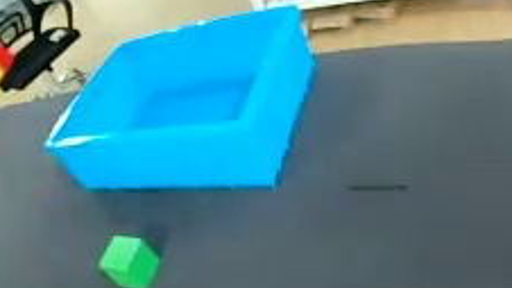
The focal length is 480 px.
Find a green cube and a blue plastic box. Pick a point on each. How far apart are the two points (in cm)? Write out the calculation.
Green cube: at (128, 261), depth ≈ 35.4 cm
Blue plastic box: at (191, 107), depth ≈ 50.7 cm
Offset in the image plane ≈ 14.7 cm
Depth offset = 50.7 - 35.4 = 15.3 cm
Total distance = sqrt(offset in the image plane^2 + depth offset^2) = sqrt(14.7^2 + 15.3^2) = 21.2 cm
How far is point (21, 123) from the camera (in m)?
0.69
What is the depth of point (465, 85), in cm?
38.0
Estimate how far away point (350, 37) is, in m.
1.77
